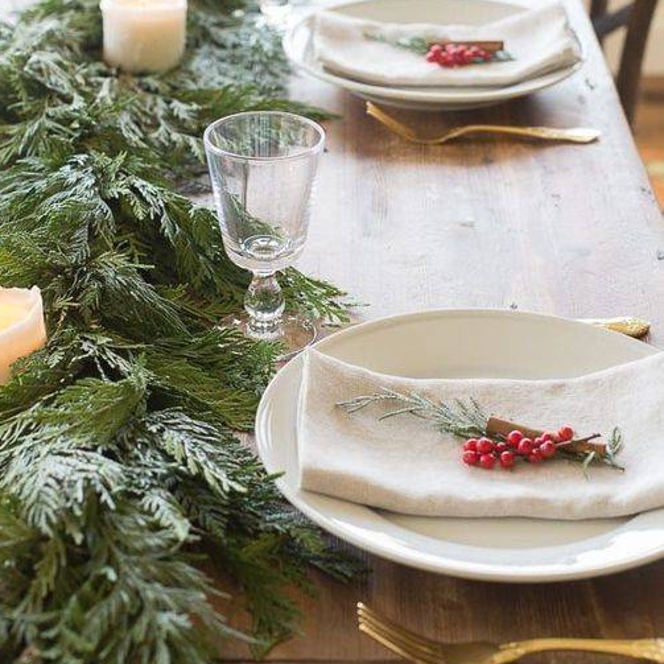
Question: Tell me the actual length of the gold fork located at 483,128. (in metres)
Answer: 0.19 m

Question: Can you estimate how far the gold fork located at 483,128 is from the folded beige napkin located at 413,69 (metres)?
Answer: 0.09 m

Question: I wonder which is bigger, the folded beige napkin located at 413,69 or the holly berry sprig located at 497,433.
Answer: The folded beige napkin

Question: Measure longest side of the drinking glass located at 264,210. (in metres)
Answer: 0.17 m

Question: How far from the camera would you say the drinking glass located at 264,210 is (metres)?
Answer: 1.43 m

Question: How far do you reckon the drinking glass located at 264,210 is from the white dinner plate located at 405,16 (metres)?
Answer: 0.56 m

